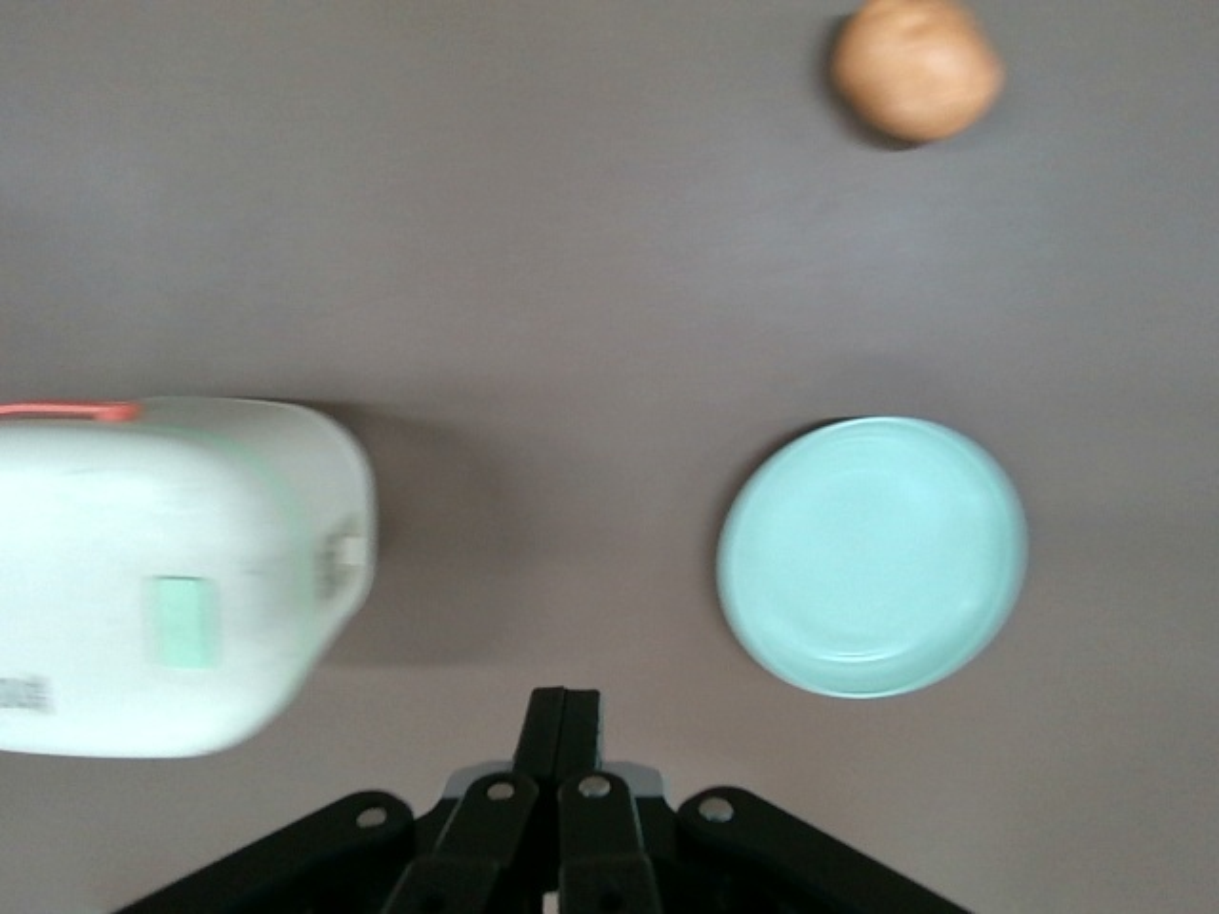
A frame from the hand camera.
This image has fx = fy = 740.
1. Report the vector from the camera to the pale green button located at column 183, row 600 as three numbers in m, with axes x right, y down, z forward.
-0.195, 0.064, 0.327
